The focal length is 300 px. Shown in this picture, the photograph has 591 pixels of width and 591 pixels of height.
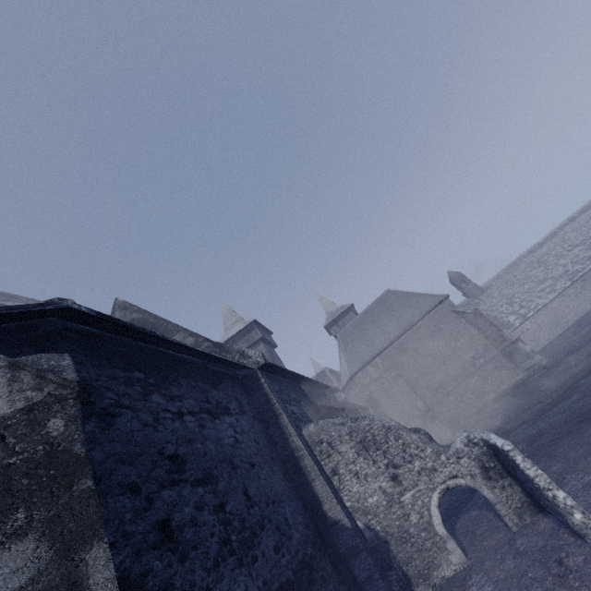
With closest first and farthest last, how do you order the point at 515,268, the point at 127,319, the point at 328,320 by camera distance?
the point at 127,319, the point at 328,320, the point at 515,268

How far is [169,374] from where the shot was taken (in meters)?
6.38

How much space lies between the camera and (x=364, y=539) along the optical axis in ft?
24.8

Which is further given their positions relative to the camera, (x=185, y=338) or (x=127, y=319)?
(x=127, y=319)

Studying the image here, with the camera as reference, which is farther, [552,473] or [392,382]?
[392,382]

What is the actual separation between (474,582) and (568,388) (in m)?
10.8

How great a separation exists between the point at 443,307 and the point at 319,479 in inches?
761

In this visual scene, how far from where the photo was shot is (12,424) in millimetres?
2068

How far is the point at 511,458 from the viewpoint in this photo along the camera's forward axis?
6090 millimetres

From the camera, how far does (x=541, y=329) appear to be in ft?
99.3

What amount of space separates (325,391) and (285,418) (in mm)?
10486

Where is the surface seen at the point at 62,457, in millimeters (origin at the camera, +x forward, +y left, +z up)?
(2053, 1620, -1126)

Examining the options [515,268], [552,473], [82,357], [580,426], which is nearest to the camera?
[82,357]

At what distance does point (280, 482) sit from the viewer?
743 cm

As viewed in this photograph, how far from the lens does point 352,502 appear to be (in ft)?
26.6

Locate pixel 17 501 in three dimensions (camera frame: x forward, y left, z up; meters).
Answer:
(1.82, 1.71, -1.27)

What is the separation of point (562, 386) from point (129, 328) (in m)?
18.0

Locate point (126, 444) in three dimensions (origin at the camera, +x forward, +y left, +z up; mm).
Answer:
(4219, 2406, -2129)

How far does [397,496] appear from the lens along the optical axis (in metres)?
7.77

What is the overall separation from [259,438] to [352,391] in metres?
18.9

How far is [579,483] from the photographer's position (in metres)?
6.65

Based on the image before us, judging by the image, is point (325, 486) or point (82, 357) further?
point (325, 486)

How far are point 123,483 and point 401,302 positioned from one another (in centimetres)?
2563
